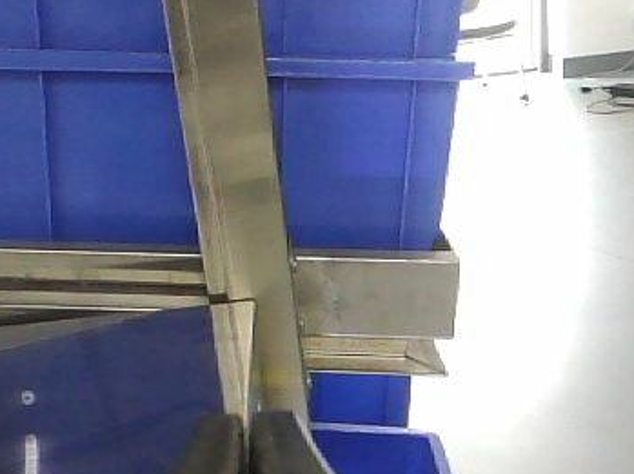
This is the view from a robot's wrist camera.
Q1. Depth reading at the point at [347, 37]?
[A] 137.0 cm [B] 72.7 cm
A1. [B]

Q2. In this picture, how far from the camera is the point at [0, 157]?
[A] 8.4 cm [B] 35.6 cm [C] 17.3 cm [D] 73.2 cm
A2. [D]

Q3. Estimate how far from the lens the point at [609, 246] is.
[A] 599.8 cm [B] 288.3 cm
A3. [B]

